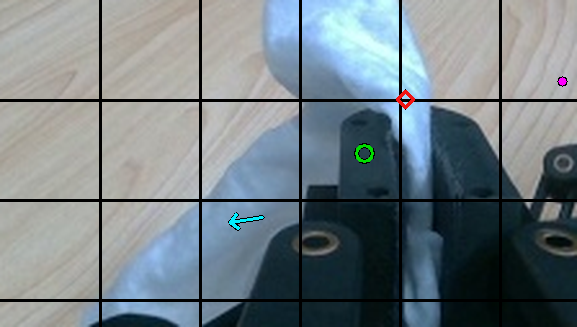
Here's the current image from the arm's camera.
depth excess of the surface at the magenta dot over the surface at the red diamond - 8 inches.
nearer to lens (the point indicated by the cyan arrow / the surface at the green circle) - The surface at the green circle.
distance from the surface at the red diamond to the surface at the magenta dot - 10 inches.
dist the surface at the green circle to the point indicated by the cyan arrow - 3 inches.
